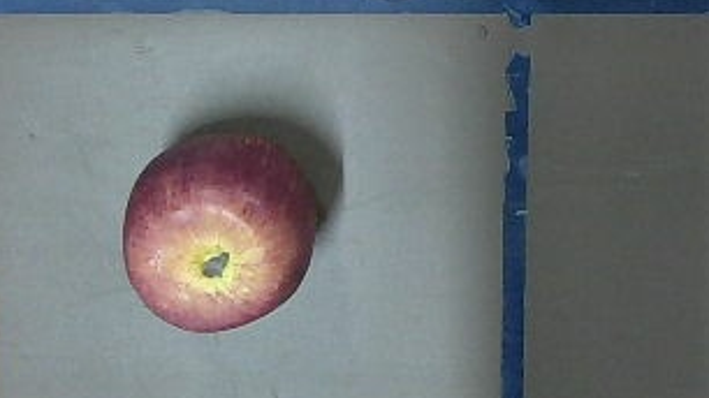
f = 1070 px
* **the red apple at (221,232) depth (from camera):** 40.0 centimeters.
* **the red apple at (221,232) aperture needed:** 7.2 centimeters.
